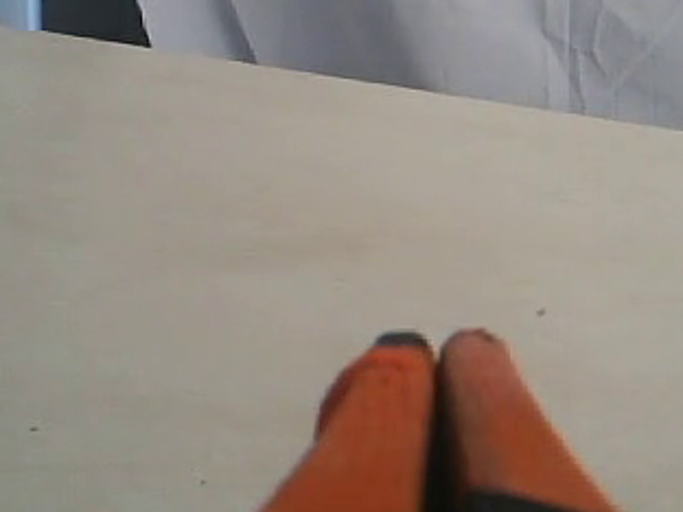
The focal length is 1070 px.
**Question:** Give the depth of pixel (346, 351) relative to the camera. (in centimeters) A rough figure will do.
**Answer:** Approximately 45 centimeters.

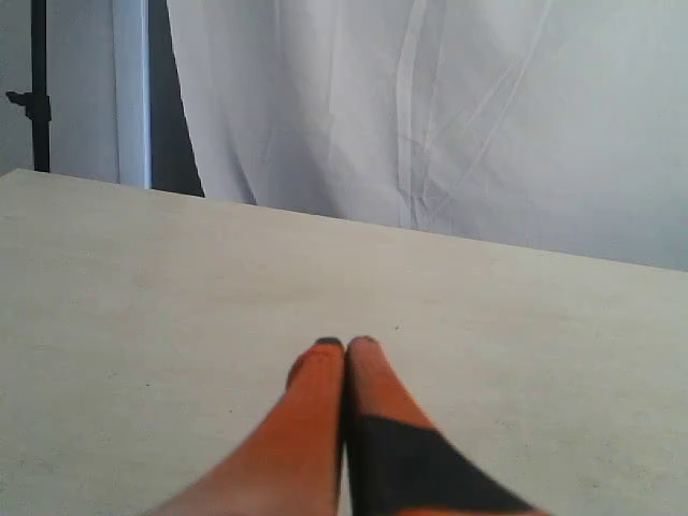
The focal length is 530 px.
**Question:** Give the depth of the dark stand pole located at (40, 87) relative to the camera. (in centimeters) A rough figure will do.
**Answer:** Approximately 73 centimeters.

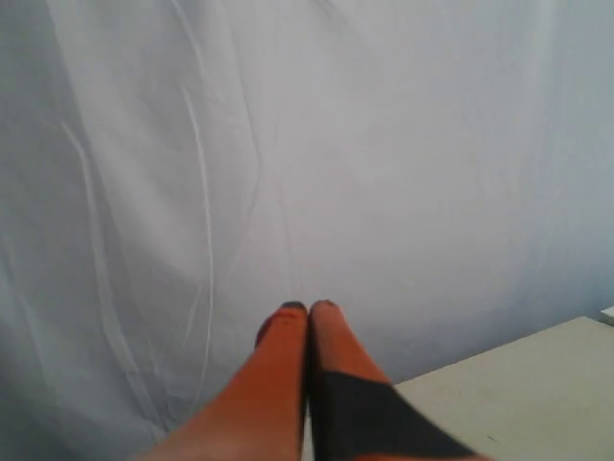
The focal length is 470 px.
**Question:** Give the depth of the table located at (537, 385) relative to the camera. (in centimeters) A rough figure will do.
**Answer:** Approximately 75 centimeters.

